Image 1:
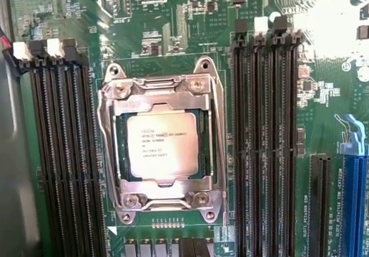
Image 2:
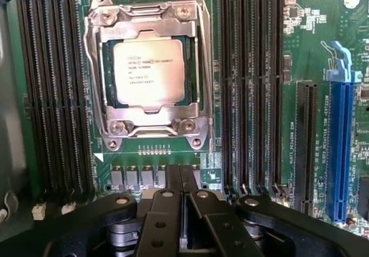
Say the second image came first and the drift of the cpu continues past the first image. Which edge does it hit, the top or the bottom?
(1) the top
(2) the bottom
2
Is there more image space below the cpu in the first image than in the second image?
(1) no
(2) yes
1
